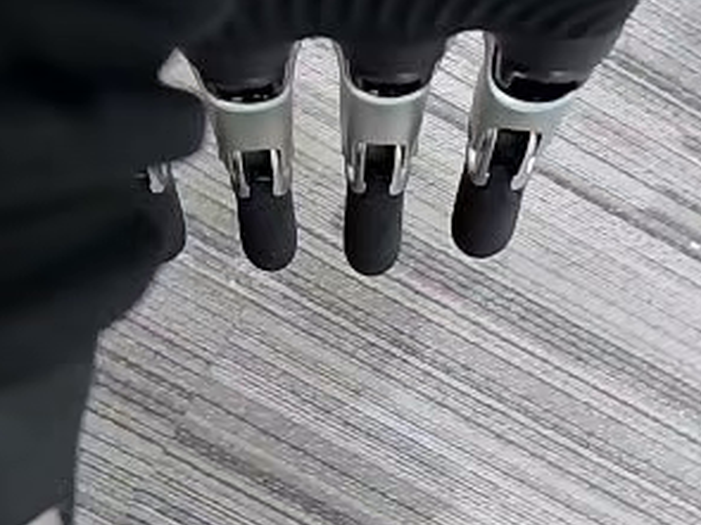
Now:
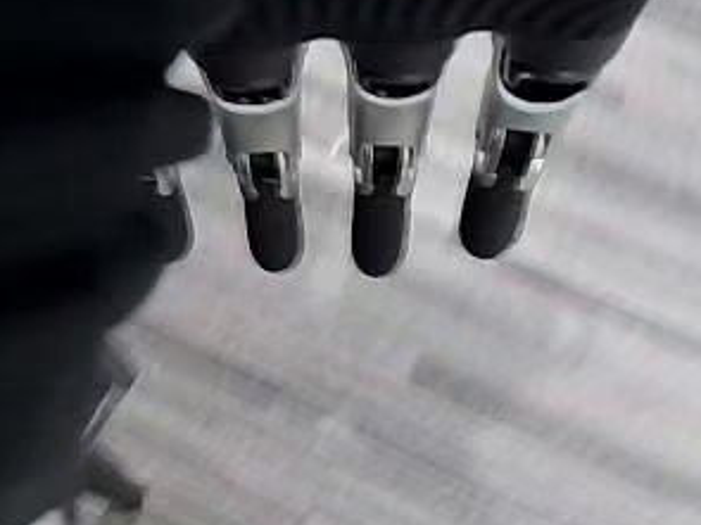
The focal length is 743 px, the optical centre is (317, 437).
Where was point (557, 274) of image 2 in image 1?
hidden
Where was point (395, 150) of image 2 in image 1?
on the gripper
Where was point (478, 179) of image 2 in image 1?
on the gripper
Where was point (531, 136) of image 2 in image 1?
on the gripper
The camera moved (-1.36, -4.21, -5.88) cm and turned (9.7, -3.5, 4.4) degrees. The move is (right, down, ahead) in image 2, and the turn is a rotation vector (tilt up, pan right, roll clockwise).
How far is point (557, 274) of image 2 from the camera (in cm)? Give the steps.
Same point in image 1: hidden, so can't triangulate
Estimated depth ≈ 67.7 cm
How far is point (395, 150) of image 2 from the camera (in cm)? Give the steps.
Same point in image 1: it moves with the camera, so can't triangulate
Estimated depth ≈ 16.4 cm
